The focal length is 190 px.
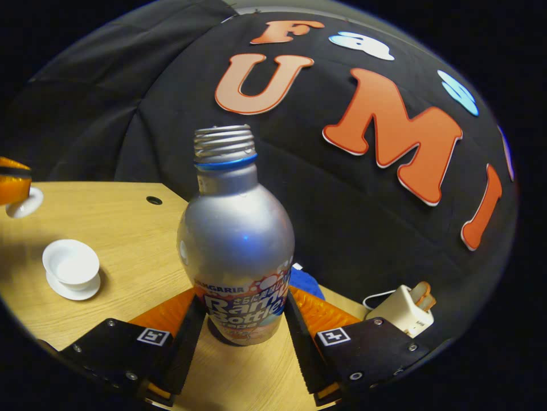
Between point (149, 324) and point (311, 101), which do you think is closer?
point (149, 324)

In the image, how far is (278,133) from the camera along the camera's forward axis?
374mm

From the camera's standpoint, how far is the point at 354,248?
372mm

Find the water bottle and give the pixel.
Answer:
(236,240)

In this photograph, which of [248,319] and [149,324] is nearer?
[149,324]

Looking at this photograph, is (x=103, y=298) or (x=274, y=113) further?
(x=274, y=113)

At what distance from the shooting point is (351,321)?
79 millimetres

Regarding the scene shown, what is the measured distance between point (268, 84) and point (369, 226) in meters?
0.444

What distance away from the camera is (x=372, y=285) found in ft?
1.219

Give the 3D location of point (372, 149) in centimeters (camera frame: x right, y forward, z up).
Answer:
(21.3, 32.6, 13.1)

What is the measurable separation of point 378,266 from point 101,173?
1.007 meters

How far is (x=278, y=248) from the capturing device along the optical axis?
79 millimetres

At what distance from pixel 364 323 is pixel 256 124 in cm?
43.5

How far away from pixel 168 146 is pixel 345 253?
0.599 meters

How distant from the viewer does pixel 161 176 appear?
519 mm

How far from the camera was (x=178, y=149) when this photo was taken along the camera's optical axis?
46.8cm

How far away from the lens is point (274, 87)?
0.364 meters

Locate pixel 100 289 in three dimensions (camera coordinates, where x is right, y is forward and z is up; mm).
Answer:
(-233, 139, -134)
